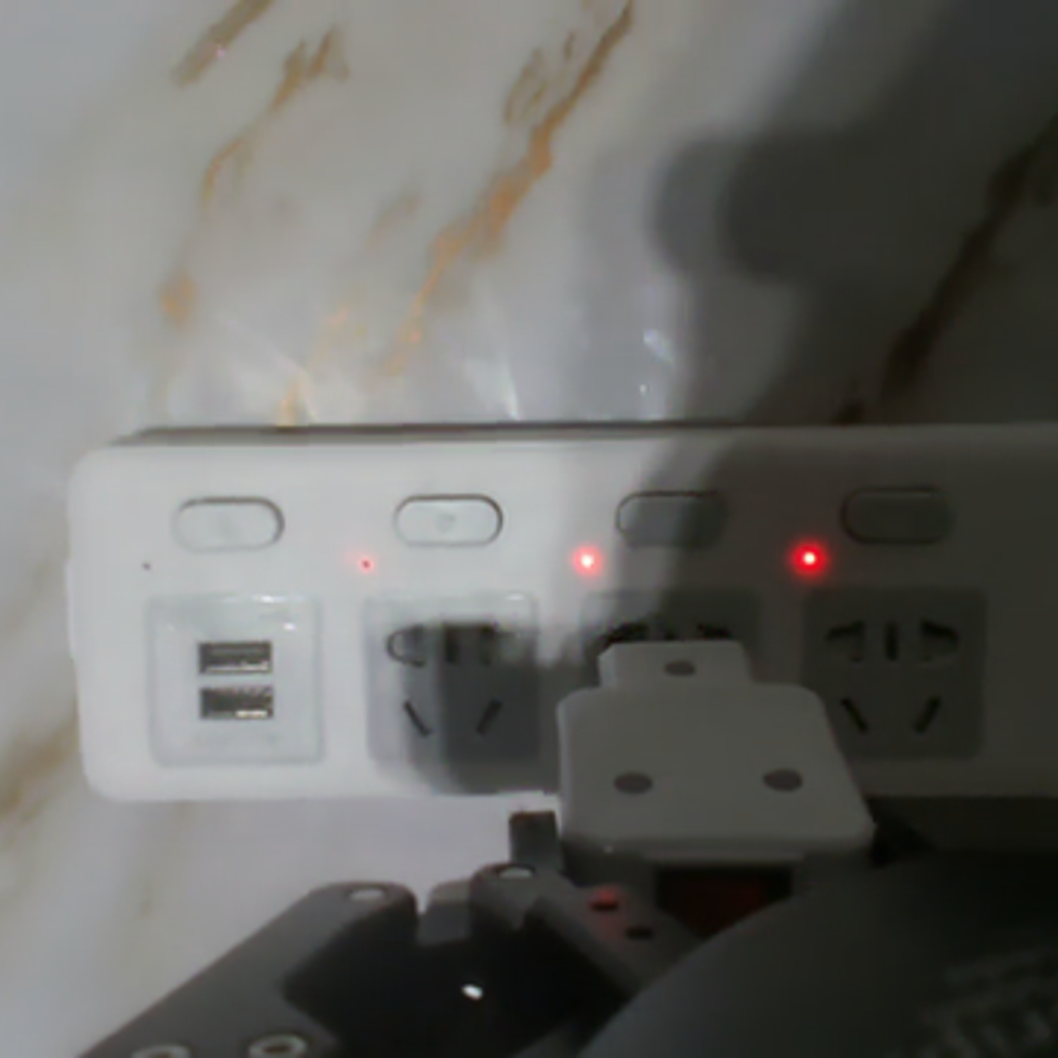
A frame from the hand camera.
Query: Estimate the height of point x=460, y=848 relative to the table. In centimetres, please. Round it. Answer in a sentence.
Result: It's 0 cm up.
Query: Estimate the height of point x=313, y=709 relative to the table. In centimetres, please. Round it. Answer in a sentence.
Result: Its height is 3 cm.
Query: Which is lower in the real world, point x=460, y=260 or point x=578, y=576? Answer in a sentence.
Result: Point x=460, y=260 is lower.
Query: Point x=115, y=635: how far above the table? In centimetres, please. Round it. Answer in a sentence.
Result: It's 3 cm up.
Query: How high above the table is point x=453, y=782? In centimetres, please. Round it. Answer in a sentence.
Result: It's 3 cm up.
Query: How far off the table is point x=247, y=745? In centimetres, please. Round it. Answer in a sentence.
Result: Its height is 3 cm.
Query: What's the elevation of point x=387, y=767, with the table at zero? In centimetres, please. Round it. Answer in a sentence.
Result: It's 3 cm up.
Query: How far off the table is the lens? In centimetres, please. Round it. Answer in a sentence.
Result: It's 28 cm up.
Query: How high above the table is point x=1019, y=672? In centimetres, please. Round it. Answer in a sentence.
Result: It's 3 cm up.
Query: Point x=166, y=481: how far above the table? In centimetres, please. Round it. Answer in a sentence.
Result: Its height is 3 cm.
